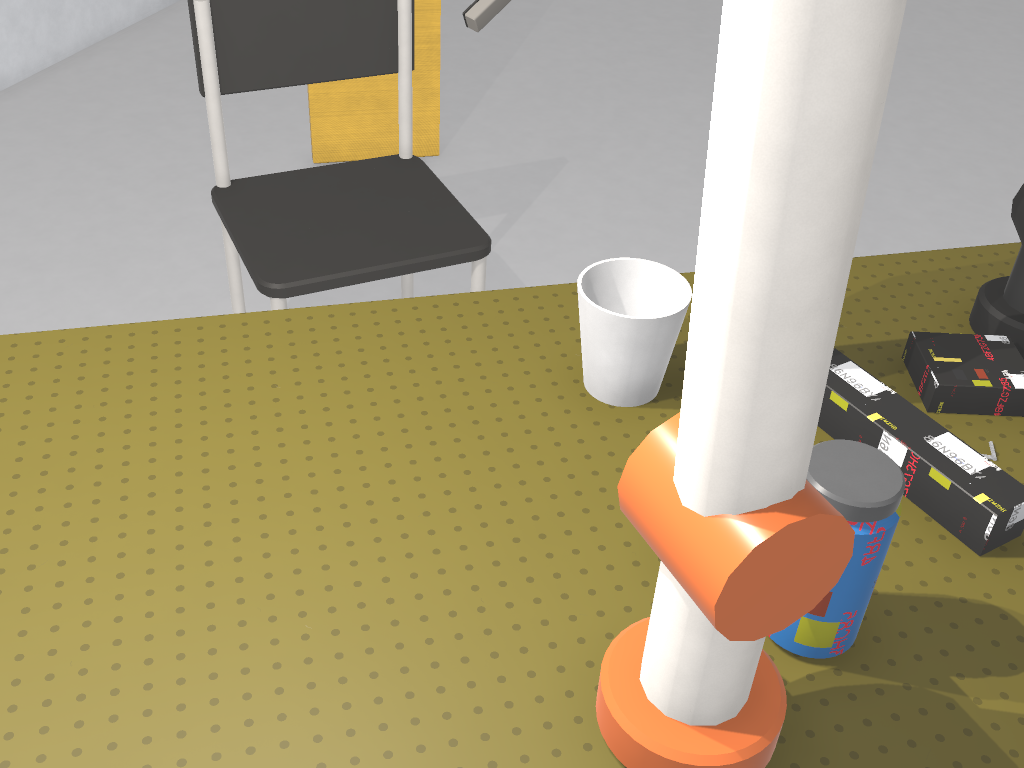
The depth of the cup seen at (625, 341) is 0.813 meters.
The box seen at (966, 373) lies at a distance from the cup seen at (625, 341) of about 0.285 meters.
When the box seen at (966, 373) and the spot at pixel (956, 304) are compared by distance to the camera, the closer is the box seen at (966, 373).
The real-world distance between the spot at pixel (987, 329) and the spot at pixel (967, 545) is approximately 0.269 meters.
Relative to the camera, the spot at pixel (75, 131) sits at a depth of 3.344 meters.
Of the spot at pixel (839, 528) and the spot at pixel (630, 341), the shallower in depth is the spot at pixel (839, 528).
The camera sees the spot at pixel (744, 395) at a depth of 0.449 meters.
For the spot at pixel (987, 329) versus the spot at pixel (967, 545), the deeper object is the spot at pixel (987, 329).
